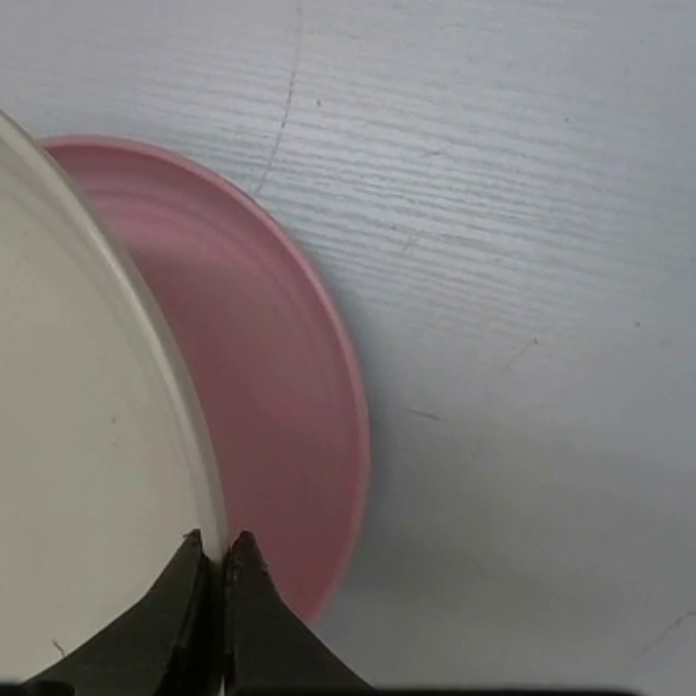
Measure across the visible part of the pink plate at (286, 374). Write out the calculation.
Real size ~ 14.9 cm
Opposite edges: (152, 148), (349, 557)
Size in the image = sqrt((349 - 152)**2 + (557 - 148)**2) = 454 px
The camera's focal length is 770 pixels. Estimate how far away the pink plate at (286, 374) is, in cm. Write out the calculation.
Depth = focal length * real size / size in the image = 770 * 14.9 / 454 = 25.3 cm
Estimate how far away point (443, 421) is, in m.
0.269
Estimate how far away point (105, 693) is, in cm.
7.5
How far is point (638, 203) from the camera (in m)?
0.243
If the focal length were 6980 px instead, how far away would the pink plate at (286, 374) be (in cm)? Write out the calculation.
Depth = focal length * real size / size in the image = 6980 * 14.9 / 454 = 229.1 cm
